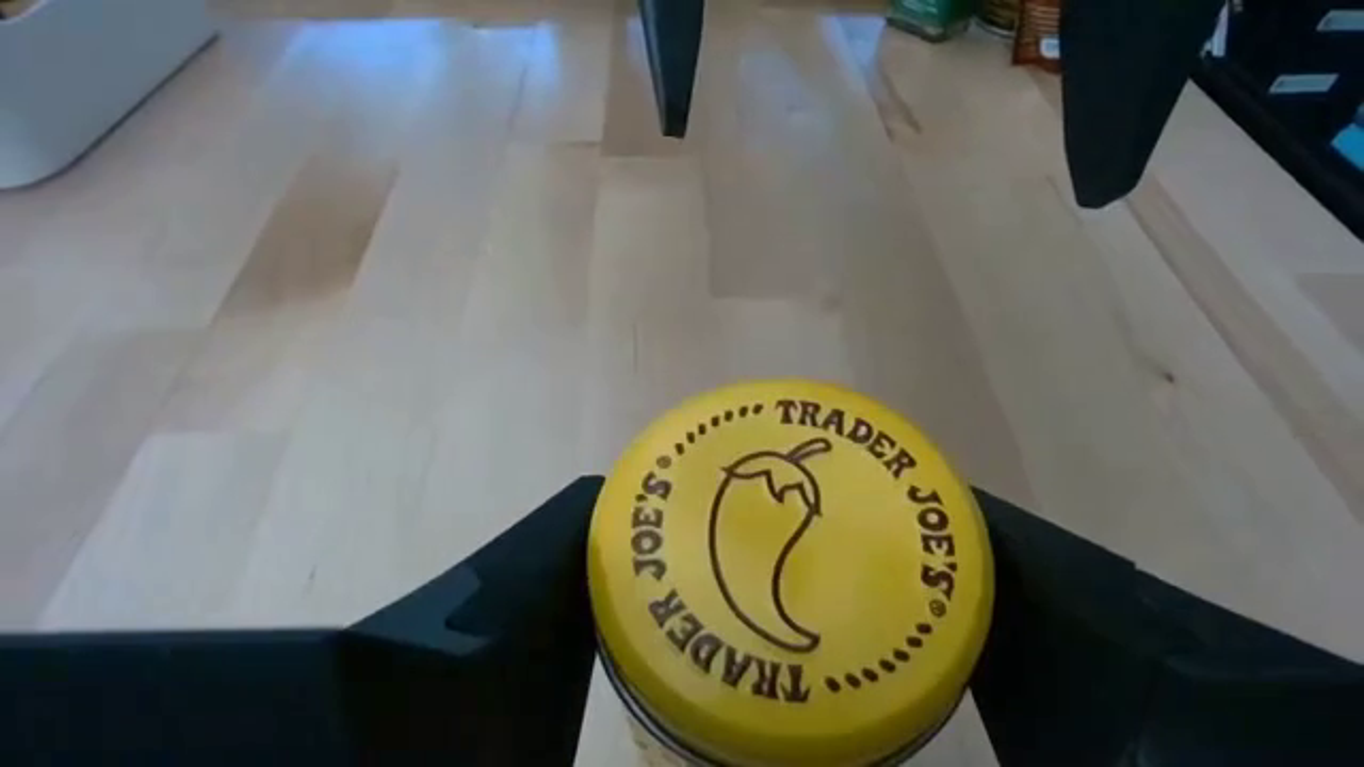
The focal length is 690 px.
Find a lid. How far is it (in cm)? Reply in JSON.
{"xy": [793, 576], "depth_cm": 7.7}
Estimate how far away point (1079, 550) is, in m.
0.078
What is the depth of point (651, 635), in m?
0.075
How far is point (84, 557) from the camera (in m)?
0.194
